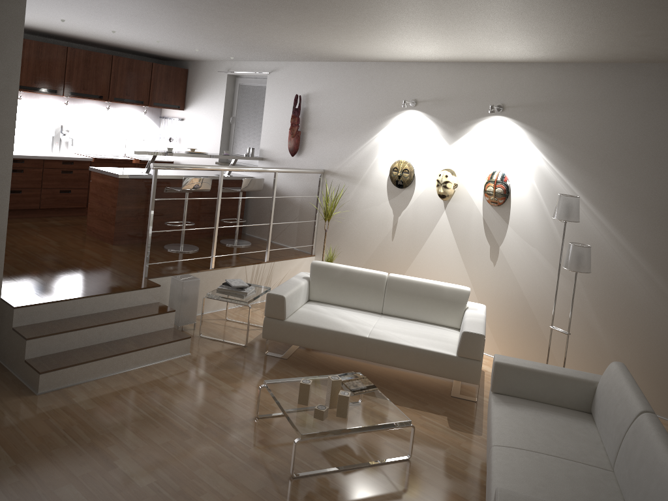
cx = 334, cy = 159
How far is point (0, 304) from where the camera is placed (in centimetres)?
427

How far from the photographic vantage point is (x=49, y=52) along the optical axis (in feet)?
23.6

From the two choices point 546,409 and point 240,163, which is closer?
point 546,409

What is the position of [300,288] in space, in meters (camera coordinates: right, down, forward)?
(-0.30, 1.14, 5.05)

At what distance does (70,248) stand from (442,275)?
3.86 metres

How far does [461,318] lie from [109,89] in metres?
5.61

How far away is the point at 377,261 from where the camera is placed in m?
6.34

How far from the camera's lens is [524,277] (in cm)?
526

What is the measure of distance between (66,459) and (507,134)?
14.1ft

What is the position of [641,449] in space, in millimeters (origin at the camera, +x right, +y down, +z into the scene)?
(1426, 1347, 2648)

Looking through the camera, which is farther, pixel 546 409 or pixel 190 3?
pixel 190 3

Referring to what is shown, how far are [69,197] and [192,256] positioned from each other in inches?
97.7

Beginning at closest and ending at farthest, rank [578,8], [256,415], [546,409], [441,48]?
1. [578,8]
2. [546,409]
3. [256,415]
4. [441,48]

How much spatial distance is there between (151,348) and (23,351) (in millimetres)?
888

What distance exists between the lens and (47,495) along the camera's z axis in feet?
9.33

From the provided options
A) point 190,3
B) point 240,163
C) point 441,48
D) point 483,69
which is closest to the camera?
point 190,3

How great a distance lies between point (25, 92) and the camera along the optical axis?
7.62 m

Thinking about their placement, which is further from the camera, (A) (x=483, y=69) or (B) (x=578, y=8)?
(A) (x=483, y=69)

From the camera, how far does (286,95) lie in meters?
7.37

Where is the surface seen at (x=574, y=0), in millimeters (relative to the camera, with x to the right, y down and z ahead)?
(1293, -854, 3072)

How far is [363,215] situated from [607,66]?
2947mm

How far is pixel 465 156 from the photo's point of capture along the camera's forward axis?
18.7 ft

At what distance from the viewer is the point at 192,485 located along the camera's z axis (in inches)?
120
